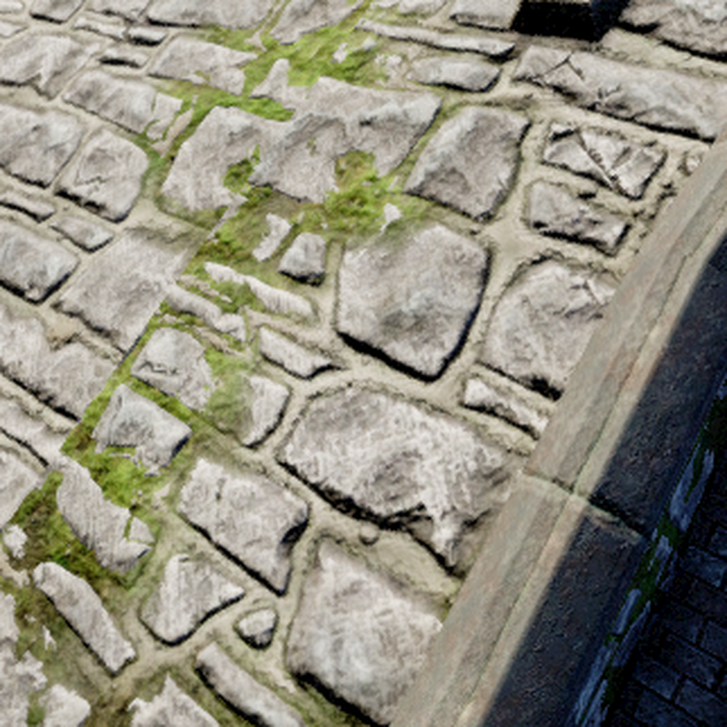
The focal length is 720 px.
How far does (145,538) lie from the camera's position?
11.2 feet

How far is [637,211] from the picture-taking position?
285cm

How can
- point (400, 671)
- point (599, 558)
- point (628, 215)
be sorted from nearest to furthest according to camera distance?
1. point (599, 558)
2. point (400, 671)
3. point (628, 215)

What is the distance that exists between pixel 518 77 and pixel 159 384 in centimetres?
235

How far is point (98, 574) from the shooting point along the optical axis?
346 cm

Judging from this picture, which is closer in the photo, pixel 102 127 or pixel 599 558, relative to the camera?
pixel 599 558

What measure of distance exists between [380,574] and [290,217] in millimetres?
1892

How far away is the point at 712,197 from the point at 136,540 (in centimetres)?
281

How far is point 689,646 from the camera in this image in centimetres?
439

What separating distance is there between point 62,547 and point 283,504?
3.86 ft

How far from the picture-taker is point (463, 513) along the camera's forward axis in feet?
8.97

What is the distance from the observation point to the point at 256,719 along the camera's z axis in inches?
111

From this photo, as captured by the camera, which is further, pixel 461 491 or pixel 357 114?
pixel 357 114

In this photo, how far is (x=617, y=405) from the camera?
237 cm

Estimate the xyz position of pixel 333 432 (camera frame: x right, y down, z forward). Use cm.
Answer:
(-11, 28, 315)

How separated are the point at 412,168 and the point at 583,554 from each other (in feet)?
6.78

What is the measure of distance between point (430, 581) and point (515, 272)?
1.29 m

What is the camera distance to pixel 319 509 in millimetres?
3040

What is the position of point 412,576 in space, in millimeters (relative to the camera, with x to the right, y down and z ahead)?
(196, 777, 2740)

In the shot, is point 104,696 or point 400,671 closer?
point 400,671

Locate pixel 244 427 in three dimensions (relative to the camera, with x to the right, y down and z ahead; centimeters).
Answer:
(-51, 28, 339)

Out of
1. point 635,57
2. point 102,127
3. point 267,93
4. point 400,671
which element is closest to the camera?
point 400,671

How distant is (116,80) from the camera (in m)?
5.20
